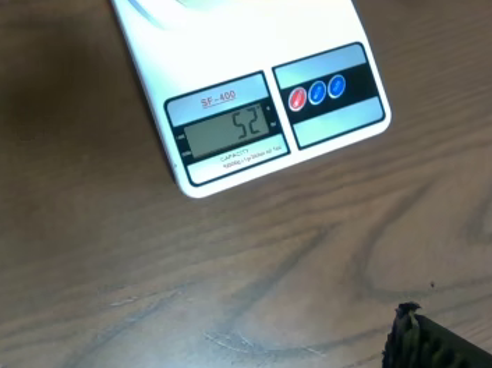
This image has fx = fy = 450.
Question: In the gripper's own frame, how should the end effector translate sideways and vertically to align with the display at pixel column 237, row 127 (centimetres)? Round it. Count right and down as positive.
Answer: [3, 2]

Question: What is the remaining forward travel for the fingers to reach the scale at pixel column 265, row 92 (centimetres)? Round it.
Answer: 21

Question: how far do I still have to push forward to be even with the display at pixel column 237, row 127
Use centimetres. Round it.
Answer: 19

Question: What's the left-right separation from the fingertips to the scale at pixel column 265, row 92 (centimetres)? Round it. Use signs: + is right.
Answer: 5

